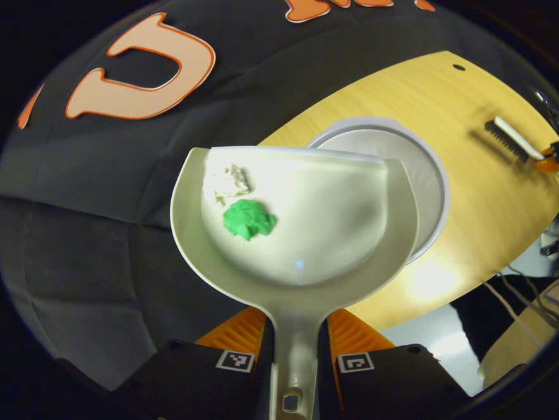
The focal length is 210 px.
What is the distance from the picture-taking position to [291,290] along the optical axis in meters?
0.14

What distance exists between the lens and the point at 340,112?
0.44m

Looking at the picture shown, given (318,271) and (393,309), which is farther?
(393,309)

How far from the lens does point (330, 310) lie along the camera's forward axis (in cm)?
10.6

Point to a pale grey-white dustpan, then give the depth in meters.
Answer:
(306, 222), 0.164 meters

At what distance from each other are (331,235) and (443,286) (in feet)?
1.08

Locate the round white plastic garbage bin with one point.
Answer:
[429,178]

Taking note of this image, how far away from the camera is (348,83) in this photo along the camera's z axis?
1.431 feet

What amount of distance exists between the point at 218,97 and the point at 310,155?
320 millimetres

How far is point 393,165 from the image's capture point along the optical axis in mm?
160

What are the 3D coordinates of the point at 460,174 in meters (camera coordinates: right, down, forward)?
(0.357, -0.088, 0.274)

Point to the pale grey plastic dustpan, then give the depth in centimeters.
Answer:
(331, 241), 15.7 centimeters

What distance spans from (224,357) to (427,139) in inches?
19.39

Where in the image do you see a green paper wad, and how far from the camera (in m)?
(248,219), 0.160 m

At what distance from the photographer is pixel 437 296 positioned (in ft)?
0.89

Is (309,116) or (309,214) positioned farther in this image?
(309,116)

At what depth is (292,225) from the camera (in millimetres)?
164

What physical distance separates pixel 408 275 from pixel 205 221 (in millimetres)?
375

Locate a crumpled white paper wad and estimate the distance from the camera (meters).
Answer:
(225, 181), 0.171 meters

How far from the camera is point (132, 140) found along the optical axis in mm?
311

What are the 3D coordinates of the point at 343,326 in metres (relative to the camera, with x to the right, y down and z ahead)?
(0.036, 0.075, 0.093)

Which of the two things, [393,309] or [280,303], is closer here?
[280,303]
